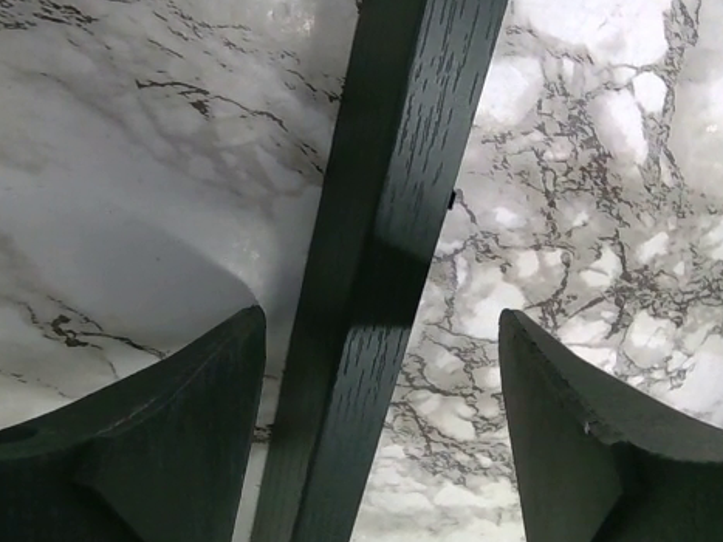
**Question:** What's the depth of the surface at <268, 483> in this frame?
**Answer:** 17.8 cm

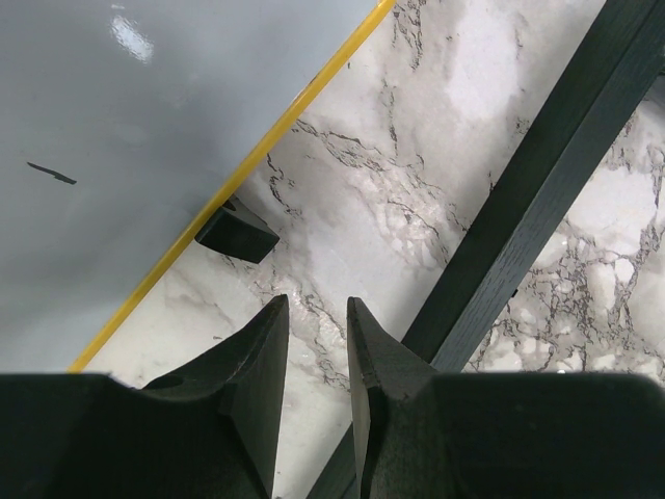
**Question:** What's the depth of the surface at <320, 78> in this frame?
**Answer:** 12.3 cm

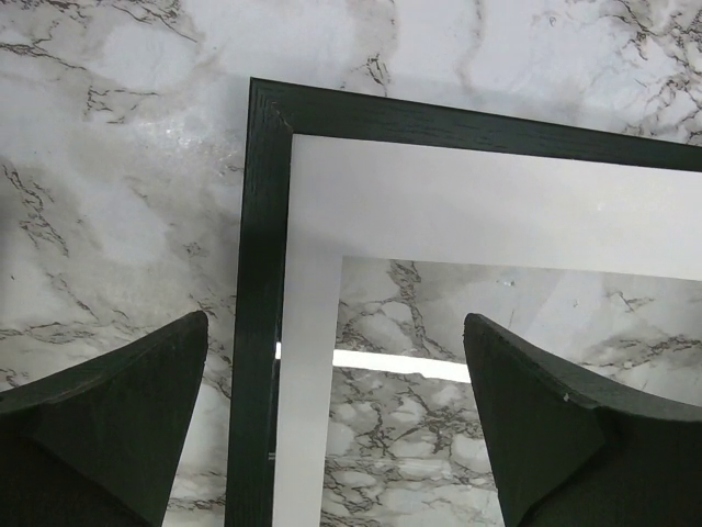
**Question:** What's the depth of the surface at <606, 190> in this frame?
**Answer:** 21.8 cm

